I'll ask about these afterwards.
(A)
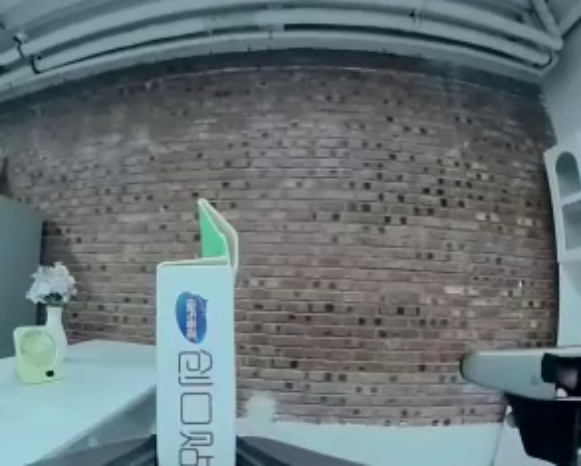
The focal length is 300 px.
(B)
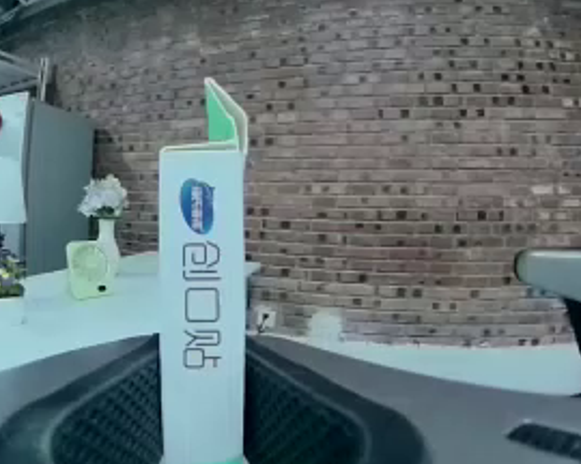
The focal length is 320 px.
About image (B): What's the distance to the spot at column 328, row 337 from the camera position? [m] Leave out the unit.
1.68
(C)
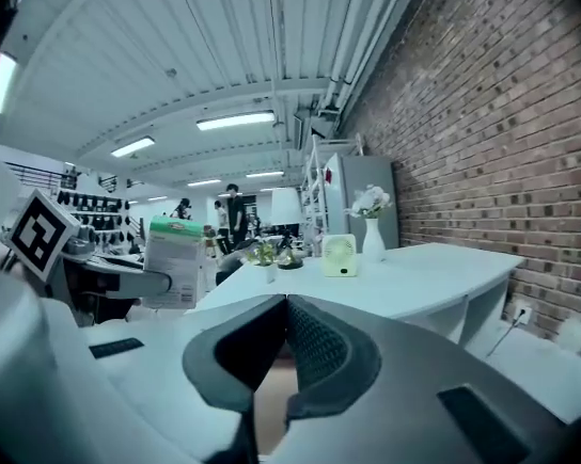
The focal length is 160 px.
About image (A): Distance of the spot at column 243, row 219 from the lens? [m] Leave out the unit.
1.62
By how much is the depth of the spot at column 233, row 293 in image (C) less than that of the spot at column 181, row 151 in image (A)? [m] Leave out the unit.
1.16
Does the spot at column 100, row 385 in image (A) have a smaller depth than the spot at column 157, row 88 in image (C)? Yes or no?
yes
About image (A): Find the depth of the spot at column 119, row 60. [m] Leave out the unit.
1.73
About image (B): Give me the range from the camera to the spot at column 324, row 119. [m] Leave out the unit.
1.56
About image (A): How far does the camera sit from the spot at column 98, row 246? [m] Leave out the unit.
1.51
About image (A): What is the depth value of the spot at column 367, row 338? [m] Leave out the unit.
1.56
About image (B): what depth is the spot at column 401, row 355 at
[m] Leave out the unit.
1.60
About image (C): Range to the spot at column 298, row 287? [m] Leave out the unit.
0.54
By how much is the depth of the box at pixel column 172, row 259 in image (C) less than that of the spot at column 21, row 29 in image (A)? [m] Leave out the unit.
1.30
